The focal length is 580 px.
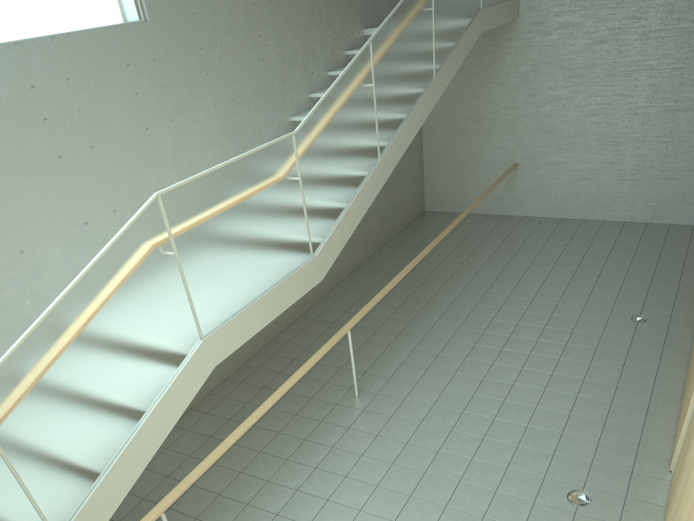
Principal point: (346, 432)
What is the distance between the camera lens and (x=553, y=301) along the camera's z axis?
7414mm

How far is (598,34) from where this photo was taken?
8023mm

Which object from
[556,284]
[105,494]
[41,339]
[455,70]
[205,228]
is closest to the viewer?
[41,339]

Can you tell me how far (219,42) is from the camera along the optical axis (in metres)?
5.63

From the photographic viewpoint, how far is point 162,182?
5.40 metres

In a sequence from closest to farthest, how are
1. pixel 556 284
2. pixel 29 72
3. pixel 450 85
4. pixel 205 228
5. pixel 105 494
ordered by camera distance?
pixel 105 494 < pixel 205 228 < pixel 29 72 < pixel 556 284 < pixel 450 85

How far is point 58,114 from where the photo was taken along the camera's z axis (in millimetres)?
4418

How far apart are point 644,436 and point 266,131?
514 cm

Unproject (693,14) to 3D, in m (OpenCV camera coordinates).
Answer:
(4.48, -5.40, 7.43)

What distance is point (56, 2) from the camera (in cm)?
426

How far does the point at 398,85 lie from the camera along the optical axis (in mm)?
5775

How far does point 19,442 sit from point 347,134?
386 centimetres

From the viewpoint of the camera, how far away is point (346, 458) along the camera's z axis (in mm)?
5444

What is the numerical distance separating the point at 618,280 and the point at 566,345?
188 cm

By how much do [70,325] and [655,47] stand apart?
8.69m

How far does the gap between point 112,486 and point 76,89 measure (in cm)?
319

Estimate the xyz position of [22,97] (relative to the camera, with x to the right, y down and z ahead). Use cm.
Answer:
(-235, -243, 416)

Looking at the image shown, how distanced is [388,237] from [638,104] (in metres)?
4.03

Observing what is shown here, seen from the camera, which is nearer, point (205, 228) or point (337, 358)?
point (205, 228)

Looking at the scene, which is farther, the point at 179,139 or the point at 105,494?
the point at 179,139

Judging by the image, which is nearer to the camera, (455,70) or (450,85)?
(455,70)

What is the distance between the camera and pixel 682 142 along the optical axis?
8.27 m

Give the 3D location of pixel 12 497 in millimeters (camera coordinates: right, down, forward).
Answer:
(-1808, 349, 3113)
